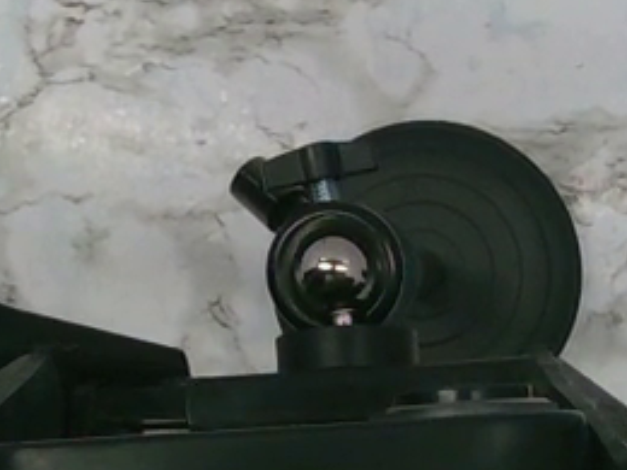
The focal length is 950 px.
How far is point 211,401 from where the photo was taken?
15.5 centimetres

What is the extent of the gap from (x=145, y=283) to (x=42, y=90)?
9.0 cm

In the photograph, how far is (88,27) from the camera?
1.259ft

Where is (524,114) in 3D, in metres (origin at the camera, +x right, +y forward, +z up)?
(0.078, 0.350, 0.044)

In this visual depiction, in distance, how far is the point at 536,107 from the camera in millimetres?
350

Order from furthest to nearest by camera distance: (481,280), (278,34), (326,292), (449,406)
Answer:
(278,34)
(481,280)
(326,292)
(449,406)

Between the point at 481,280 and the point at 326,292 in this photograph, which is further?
the point at 481,280

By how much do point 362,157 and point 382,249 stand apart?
0.082 ft

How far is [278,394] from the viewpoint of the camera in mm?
153

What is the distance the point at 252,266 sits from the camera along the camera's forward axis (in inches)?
14.39

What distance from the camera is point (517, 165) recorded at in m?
0.34

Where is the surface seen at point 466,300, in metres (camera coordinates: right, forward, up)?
(0.054, 0.335, -0.023)

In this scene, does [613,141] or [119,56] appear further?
[119,56]

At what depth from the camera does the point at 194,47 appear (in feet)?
1.23

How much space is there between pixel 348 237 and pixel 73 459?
0.09 m

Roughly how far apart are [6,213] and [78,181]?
3.3cm

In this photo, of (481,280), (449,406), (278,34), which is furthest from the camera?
(278,34)

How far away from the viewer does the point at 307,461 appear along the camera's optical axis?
9.8 cm

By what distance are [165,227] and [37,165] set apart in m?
0.06

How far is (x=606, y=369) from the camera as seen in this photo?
13.37 inches

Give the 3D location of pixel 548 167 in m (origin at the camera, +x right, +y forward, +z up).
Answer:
(0.086, 0.348, 0.025)

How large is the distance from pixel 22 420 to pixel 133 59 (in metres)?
0.27
